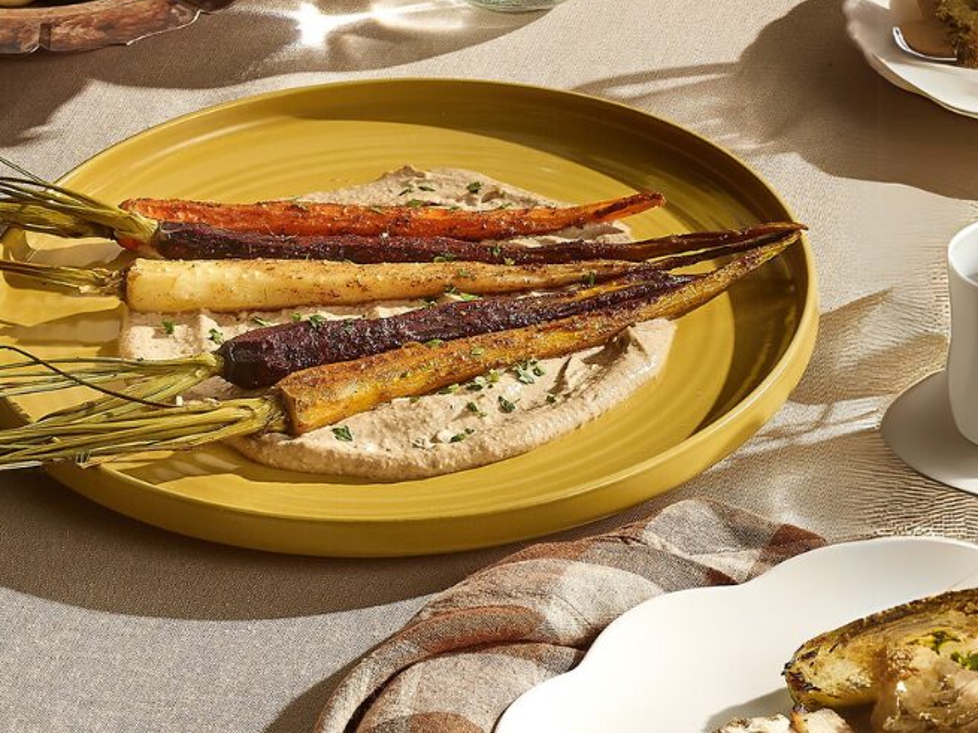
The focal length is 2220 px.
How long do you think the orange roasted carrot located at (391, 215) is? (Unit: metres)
Approx. 0.186 m.
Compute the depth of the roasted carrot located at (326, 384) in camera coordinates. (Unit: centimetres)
Approx. 68.0 cm.
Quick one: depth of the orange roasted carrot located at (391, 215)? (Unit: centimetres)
Approx. 77.3 cm.
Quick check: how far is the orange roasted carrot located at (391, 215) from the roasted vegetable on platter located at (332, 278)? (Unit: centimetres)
Approx. 4.6 cm.
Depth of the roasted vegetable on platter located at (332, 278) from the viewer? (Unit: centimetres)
Approx. 73.8 cm.
